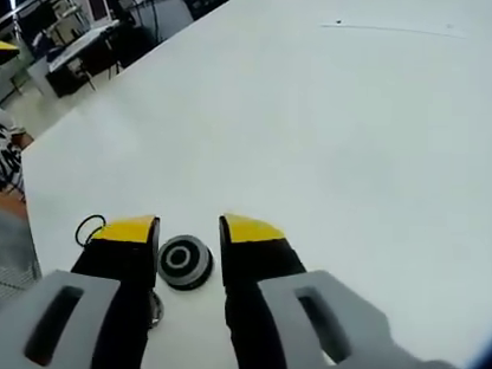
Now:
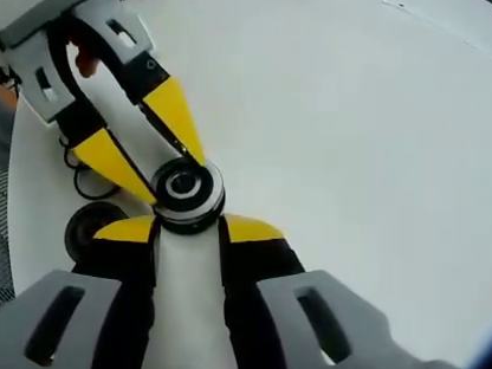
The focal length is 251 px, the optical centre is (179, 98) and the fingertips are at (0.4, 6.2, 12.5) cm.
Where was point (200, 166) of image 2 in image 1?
[189, 242]
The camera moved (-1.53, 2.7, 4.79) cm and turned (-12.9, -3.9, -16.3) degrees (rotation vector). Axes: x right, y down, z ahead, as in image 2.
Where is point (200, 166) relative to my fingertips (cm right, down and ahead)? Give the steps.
In image 1: (189, 242)
Lens distortion: too large to triangulate
Depth by eye ≈ 13.1 cm
Right of the camera = (x - centre x) · depth / focal length = (200 - 179) · 13.1 / 251 = 1.1 cm
Down from the camera = (y - centre y) · depth / focal length = (166 - 98) · 13.1 / 251 = 3.5 cm
Offset = (right, down, depth) - fingertips = (1.1, 3.5, 13.1) - (0.4, 6.2, 12.5) = (0.7, -2.7, 0.6) cm
Between the fingers? no
